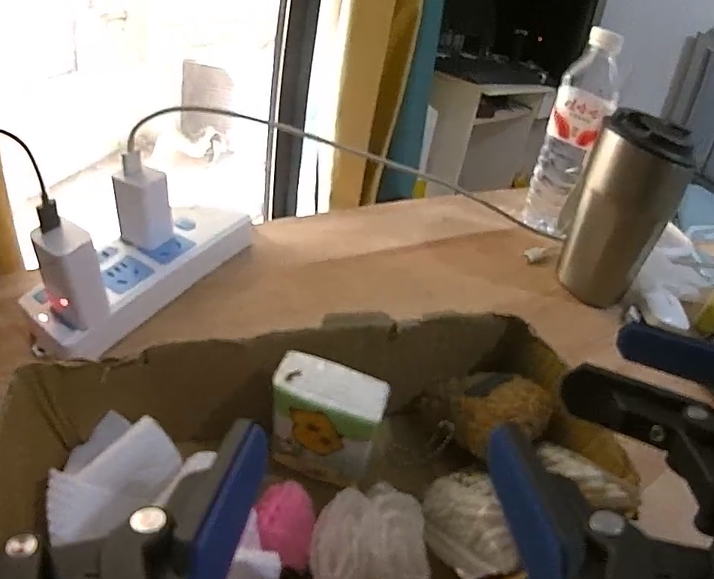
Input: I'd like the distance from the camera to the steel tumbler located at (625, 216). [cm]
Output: 31.4 centimeters
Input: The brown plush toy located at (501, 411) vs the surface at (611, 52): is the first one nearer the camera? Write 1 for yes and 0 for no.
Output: 1
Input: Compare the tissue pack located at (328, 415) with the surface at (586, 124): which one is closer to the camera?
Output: the tissue pack located at (328, 415)
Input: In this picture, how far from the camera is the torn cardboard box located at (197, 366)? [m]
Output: 0.197 meters
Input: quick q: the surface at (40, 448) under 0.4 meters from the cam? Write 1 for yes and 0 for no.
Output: 1
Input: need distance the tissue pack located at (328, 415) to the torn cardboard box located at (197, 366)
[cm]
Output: 6.4 centimeters
